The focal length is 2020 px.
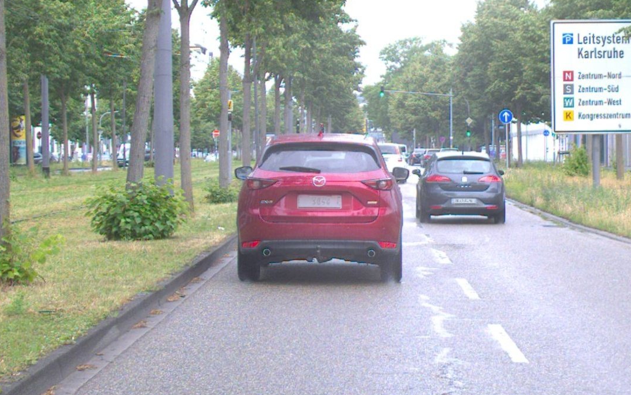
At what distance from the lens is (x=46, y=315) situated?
1542cm

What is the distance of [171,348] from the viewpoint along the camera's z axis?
14.9 m

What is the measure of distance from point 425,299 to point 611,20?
3475 centimetres

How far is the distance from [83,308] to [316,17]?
50953 mm

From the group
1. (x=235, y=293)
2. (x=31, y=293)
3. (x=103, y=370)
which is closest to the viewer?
(x=103, y=370)

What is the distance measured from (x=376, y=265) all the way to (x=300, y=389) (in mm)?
9398

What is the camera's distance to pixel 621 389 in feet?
42.0

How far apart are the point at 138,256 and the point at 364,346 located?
8219mm

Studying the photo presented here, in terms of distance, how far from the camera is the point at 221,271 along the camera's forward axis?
23.9m

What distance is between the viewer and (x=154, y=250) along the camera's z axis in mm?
24521

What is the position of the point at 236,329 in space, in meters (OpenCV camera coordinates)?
(-0.65, 1.07, 16.59)

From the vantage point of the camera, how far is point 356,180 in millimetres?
21193

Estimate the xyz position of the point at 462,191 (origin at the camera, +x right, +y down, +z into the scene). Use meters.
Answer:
(2.91, -0.12, 39.94)

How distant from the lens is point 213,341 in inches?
612

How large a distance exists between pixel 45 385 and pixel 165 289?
7.18m

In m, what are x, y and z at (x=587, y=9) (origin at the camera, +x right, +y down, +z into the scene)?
(8.99, -6.16, 66.56)

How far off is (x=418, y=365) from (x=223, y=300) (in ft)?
17.5

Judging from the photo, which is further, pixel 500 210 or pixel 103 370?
pixel 500 210

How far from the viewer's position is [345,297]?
1999 cm

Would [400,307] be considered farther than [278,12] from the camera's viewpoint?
No

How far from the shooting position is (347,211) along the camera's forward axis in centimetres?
2118

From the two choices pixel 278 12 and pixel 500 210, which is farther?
pixel 278 12

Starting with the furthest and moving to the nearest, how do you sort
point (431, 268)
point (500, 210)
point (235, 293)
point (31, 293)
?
point (500, 210) > point (431, 268) > point (235, 293) > point (31, 293)
